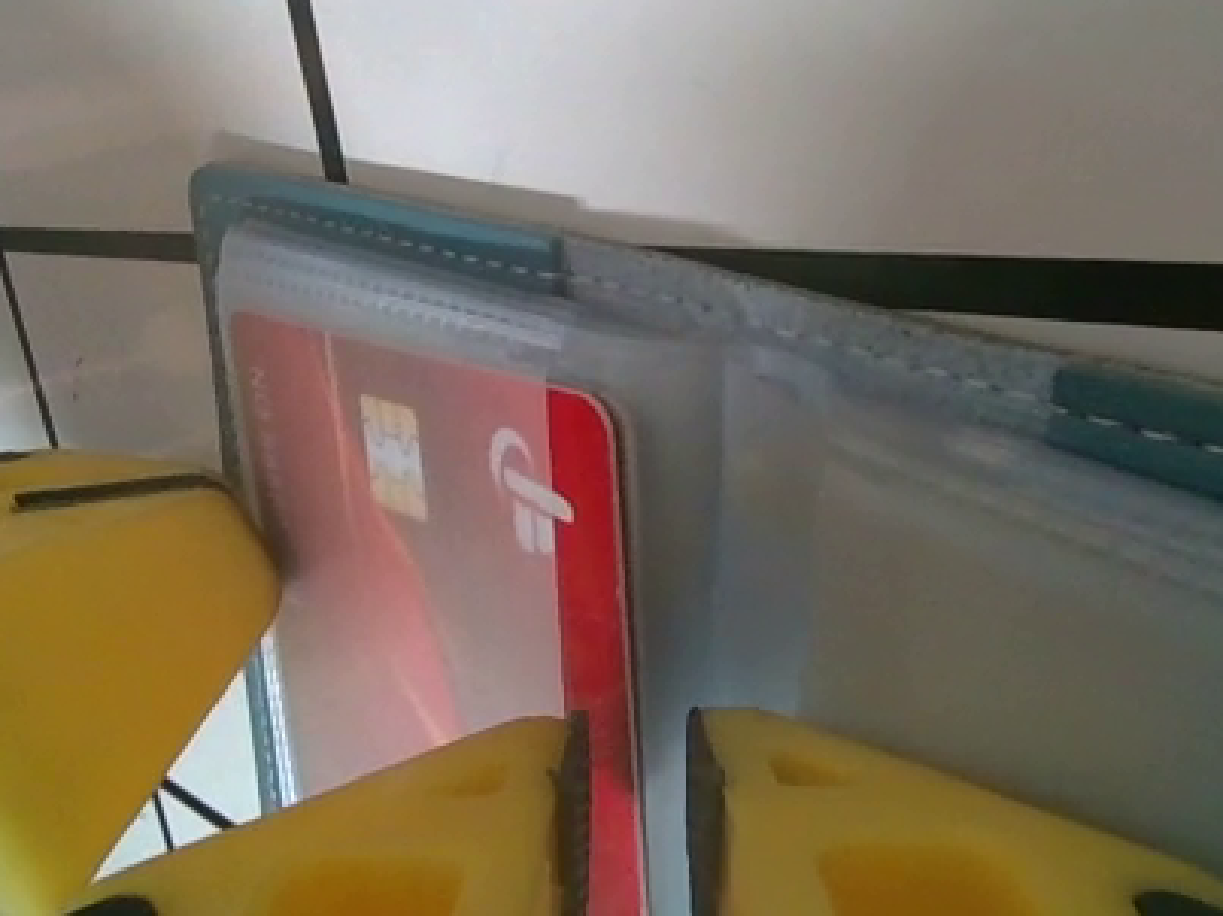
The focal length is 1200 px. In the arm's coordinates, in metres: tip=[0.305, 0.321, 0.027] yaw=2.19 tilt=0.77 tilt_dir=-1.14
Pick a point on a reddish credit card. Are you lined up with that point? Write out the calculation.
Reddish credit card: pixel (441, 495)
Spot straight below the gripper: (653, 765)
Error right in the image ≈ -0.024 m
Error up in the image ≈ 0.016 m
Image right, in the arm's axes = (cos(yaw), sin(yaw)) = (cos(2.19), sin(2.19)) = (-0.580, 0.814)
Image up, in the arm's axes = (-sin(yaw), cos(yaw)) = (-0.814, -0.580)
Move = error right × image right + error up × image up = -0.024 × (-0.580, 0.814) + 0.016 × (-0.814, -0.580) = (0.001, -0.029) m
Target = tip + move = (0.305, 0.321) + (0.001, -0.029) = (0.306, 0.292) m
Length of the move = √(0.001² + (-0.029)²) = 0.029 m
Lined up (within 0.02 m)? 0.029 ≥ 0.02, so no
